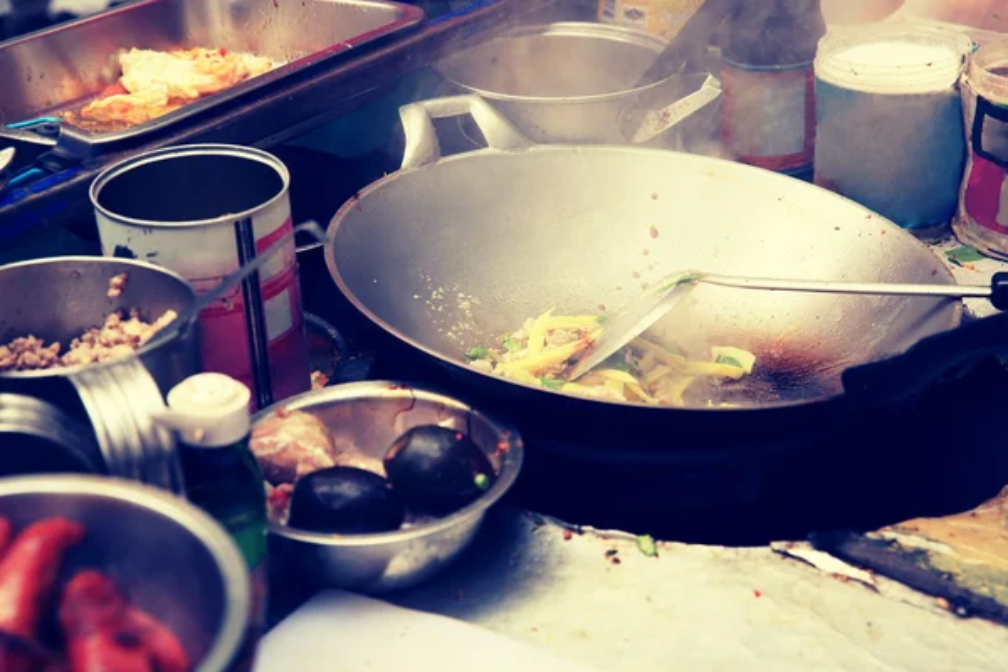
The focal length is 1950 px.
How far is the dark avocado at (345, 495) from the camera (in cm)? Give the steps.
Edges: (288, 509), (404, 508)
Physical size: about 5.6 cm
Apparent size = sqrt((404 - 288)^2 + (509 - 508)^2) = 116 px
Distance = focal length * physical size / apparent size = 1950 * 5.6 / 116 = 94.1 cm
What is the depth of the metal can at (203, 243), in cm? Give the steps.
Edges: (254, 149), (254, 409)
Physical size: about 13.6 cm
Apparent size = 409 - 149 = 260 px
Distance = focal length * physical size / apparent size = 1950 * 13.6 / 260 = 102.0 cm
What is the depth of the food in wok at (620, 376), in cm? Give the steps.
Edges: (465, 355), (754, 364)
Physical size: about 16.8 cm
Apparent size = sqrt((754 - 465)^2 + (364 - 355)^2) = 289 px
Distance = focal length * physical size / apparent size = 1950 * 16.8 / 289 = 113.4 cm
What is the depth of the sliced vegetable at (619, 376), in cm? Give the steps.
Edges: (597, 372), (636, 378)
Physical size: about 2.2 cm
Apparent size = sqrt((636 - 597)^2 + (378 - 372)^2) = 39 px
Distance = focal length * physical size / apparent size = 1950 * 2.2 / 39 = 110.0 cm
